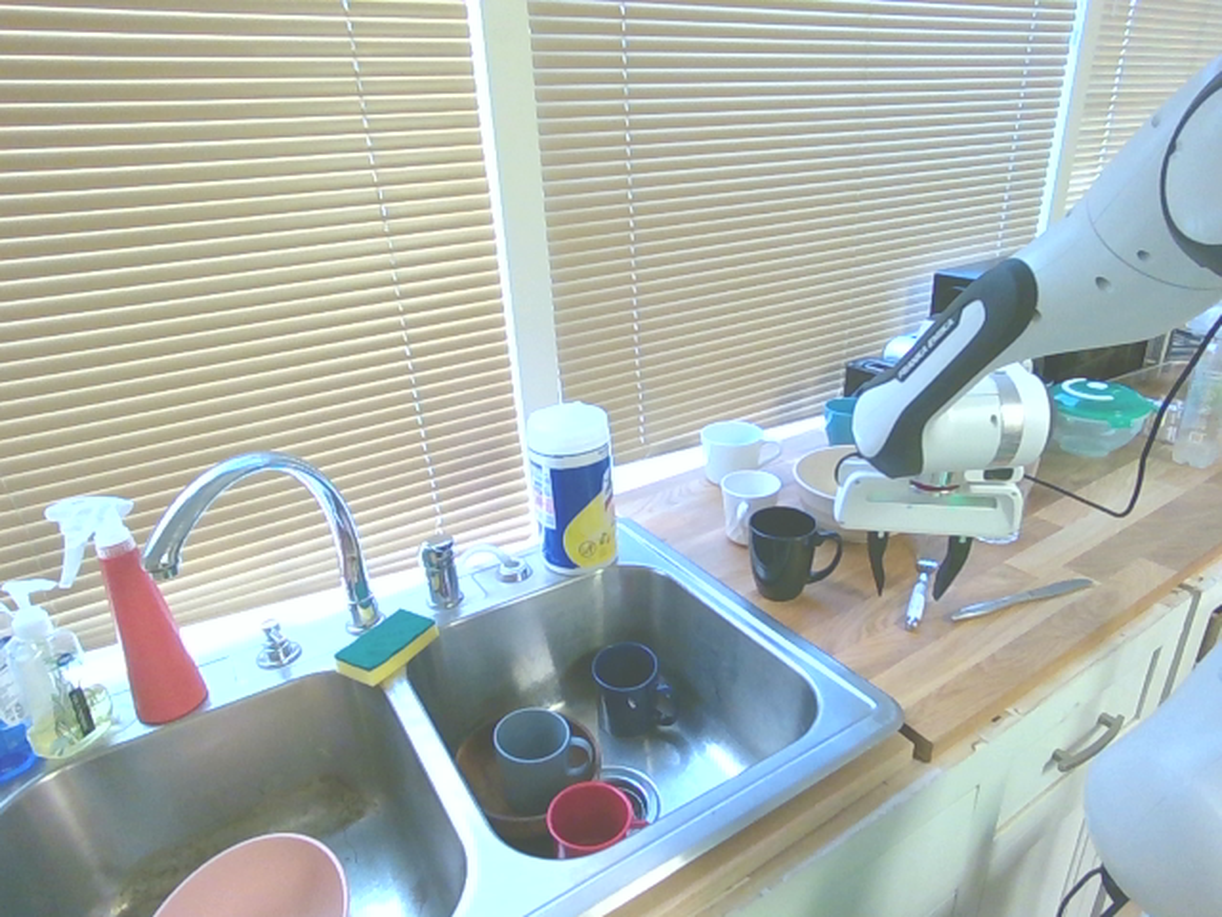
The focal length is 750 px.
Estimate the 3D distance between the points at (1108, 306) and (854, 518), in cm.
40.9
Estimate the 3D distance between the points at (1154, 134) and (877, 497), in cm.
47.5
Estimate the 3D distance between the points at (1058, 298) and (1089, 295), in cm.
1.8
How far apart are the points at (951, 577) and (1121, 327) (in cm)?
44.8
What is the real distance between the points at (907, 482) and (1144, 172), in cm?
43.7
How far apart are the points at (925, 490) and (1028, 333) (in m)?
0.317
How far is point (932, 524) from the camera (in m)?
0.854
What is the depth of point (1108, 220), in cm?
47.4
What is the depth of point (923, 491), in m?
0.827
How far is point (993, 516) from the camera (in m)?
0.838
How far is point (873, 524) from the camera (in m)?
0.867
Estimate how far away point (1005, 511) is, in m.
0.832
